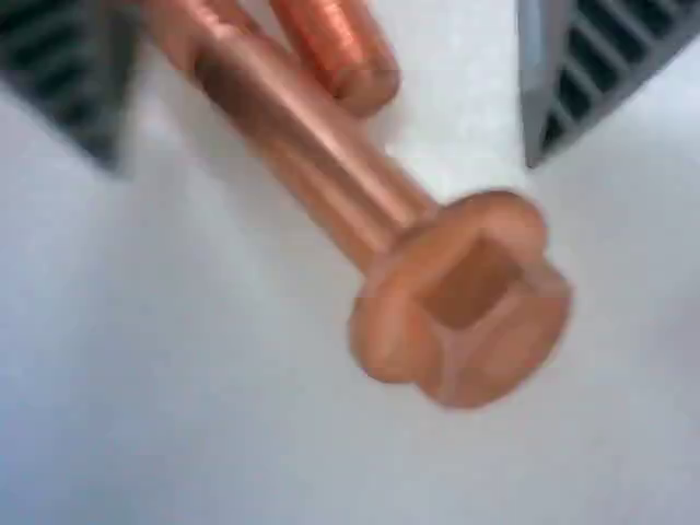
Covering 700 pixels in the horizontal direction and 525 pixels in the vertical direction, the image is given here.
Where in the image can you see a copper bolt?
(459, 301)

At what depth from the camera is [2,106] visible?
10.5cm
